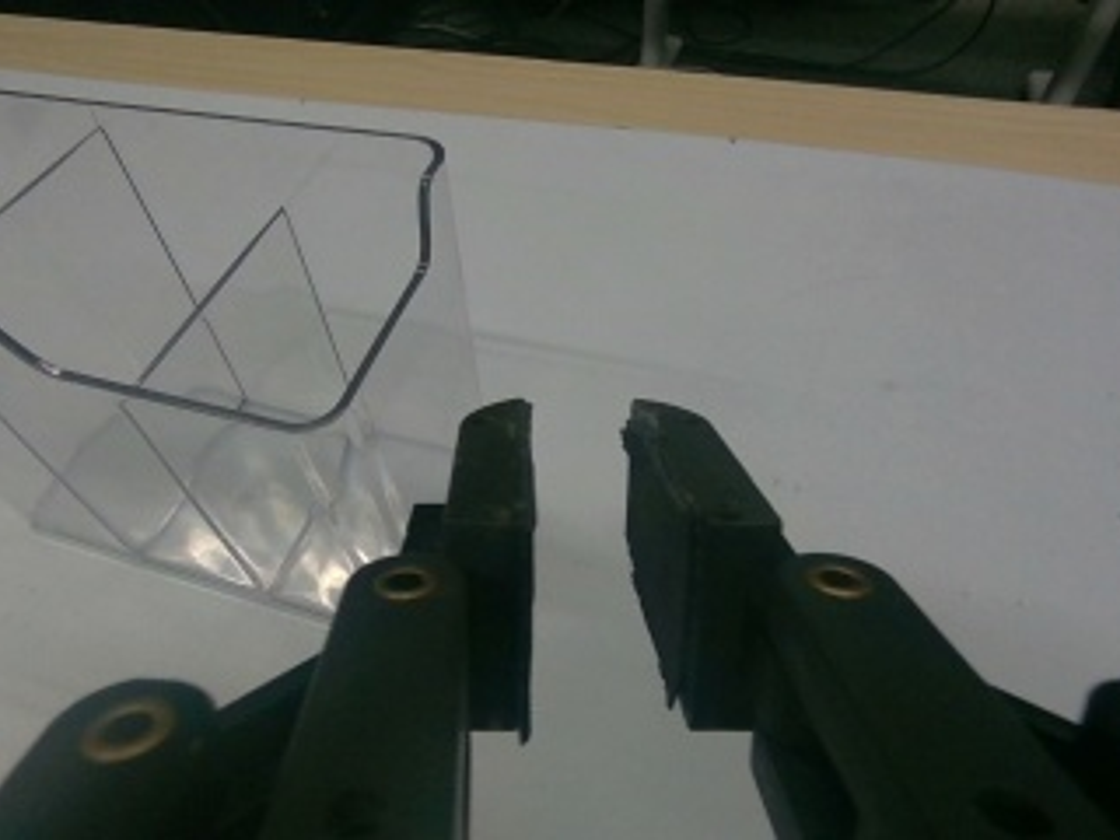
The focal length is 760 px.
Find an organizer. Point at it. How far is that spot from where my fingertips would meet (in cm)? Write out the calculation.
Where the fingertips would meet: at (572, 477), depth ≈ 11.2 cm
Organizer: at (141, 288), depth ≈ 20.6 cm
Ahead = object depth - fingertip depth = 20.6 - 11.2 = 9.4 cm
Right of the fingertips ≈ -11.0 cm
Down from the fingertips ≈ -4.4 cm
Distance = sqrt(ahead^2 + right^2 + down^2) = sqrt(9.4^2 + (-11.0)^2 + (-4.4)^2) = 15.1 cm
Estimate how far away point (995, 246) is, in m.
0.266
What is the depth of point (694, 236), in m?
0.280
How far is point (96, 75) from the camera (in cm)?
44.2
